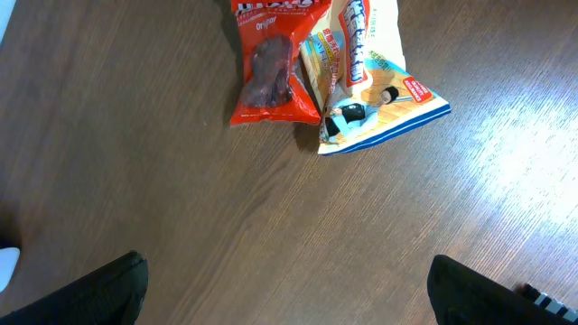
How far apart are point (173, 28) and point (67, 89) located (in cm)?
17.4

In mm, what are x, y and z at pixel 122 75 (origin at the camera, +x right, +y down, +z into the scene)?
(-216, -113, 382)

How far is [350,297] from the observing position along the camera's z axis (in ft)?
1.23

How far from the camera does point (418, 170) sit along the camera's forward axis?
0.35m

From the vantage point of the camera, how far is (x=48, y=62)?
1.294ft

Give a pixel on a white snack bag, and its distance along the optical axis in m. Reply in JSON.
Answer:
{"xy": [370, 81], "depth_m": 0.298}

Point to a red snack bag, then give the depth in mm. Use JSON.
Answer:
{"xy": [270, 62], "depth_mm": 306}

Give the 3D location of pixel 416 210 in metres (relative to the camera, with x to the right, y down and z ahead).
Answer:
(0.157, 0.059, 0.352)

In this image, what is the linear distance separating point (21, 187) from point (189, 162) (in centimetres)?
26.3

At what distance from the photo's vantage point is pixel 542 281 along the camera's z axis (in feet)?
1.13

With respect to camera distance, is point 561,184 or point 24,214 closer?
point 561,184

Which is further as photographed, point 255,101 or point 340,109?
point 255,101

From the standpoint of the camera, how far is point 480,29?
32.2 cm

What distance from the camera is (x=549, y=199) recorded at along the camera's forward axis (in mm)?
333

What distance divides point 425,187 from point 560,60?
0.20 m

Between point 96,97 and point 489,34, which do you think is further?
point 96,97

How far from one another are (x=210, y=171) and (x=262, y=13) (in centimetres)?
19.8

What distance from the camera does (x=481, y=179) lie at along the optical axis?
0.34 m

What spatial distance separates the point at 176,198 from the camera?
15.32 inches
